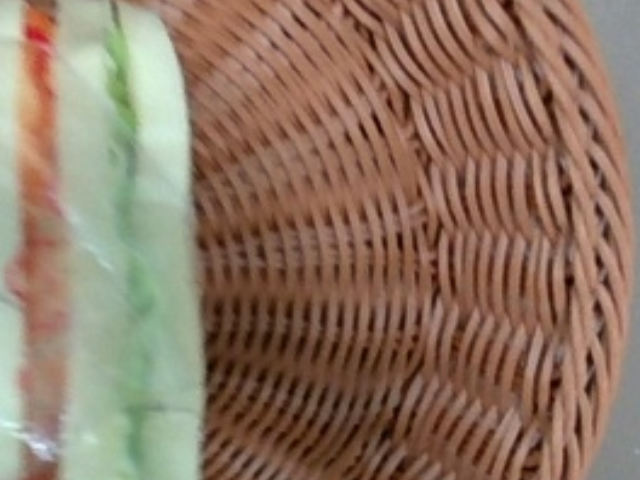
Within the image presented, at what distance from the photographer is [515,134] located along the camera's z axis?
235mm

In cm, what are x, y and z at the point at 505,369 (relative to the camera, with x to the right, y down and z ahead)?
(4.8, 3.4, 25.3)

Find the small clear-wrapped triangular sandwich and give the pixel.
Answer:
(61, 328)

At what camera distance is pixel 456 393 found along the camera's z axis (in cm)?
26.5

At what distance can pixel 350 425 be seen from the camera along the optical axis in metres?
0.277

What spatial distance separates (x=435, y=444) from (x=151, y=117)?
126mm

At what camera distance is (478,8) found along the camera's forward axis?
22.2 centimetres

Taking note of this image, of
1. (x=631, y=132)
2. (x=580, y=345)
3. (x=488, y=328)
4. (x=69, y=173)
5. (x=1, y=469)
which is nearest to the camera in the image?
(x=1, y=469)

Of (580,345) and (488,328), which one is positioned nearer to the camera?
(580,345)

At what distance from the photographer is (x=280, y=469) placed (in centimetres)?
28.1

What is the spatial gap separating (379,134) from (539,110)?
4.7 cm

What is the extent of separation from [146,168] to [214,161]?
0.187ft

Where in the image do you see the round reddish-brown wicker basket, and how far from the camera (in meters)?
(423, 233), 0.264 meters

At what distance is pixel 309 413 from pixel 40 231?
0.123 m

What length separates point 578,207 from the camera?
22.8cm

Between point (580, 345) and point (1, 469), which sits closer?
point (1, 469)

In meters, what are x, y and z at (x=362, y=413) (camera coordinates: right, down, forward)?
(0.012, 0.050, 0.277)

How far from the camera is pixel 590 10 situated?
269mm

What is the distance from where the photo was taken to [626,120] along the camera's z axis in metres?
0.279
